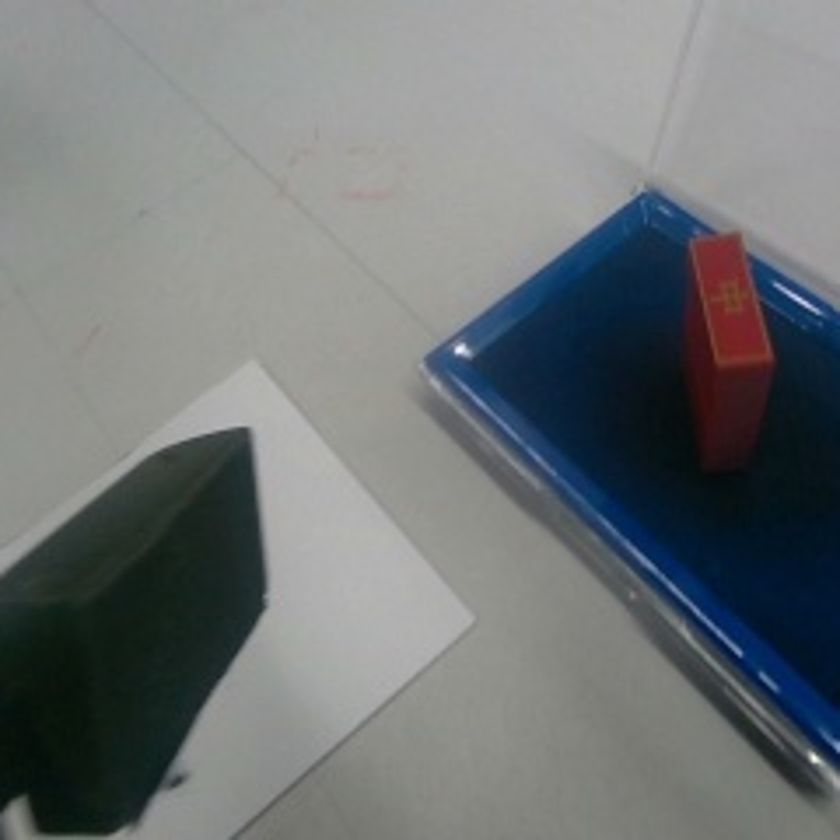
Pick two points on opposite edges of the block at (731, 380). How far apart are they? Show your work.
True size ≈ 4.9 cm
Opposite edges: (731, 236), (731, 467)
Size in the image = 467 - 236 = 231 px
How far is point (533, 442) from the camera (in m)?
0.182
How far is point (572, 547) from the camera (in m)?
0.183
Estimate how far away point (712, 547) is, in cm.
16.2
